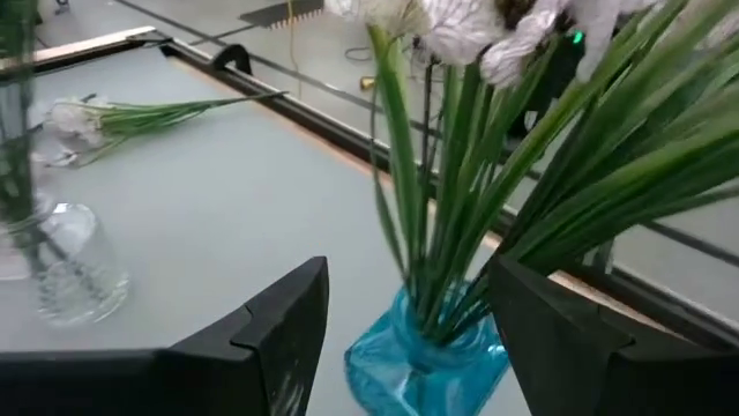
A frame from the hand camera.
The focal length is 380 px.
sideways offset of the blue vase from fingertips (cm):
0.9 right
the blue vase forward separation from fingertips along the gripper's pointing direction (cm):
4.6
